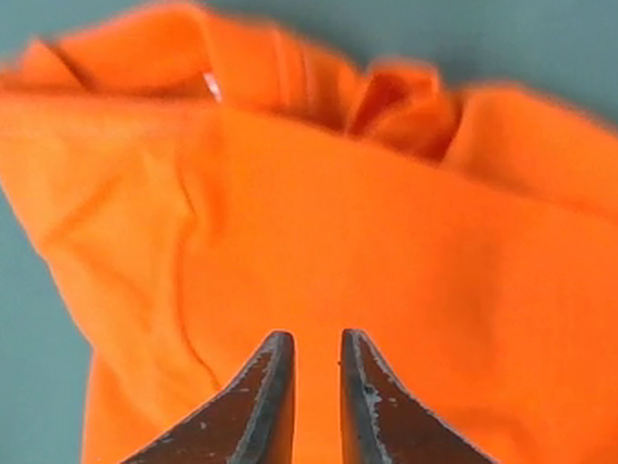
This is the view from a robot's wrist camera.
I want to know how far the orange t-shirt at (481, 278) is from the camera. 7 inches
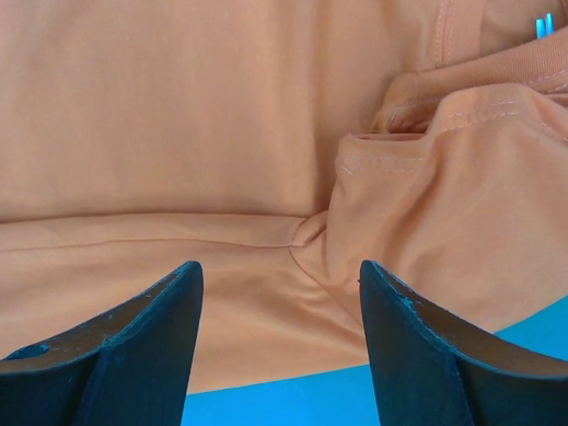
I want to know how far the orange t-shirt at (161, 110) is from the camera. 9 inches
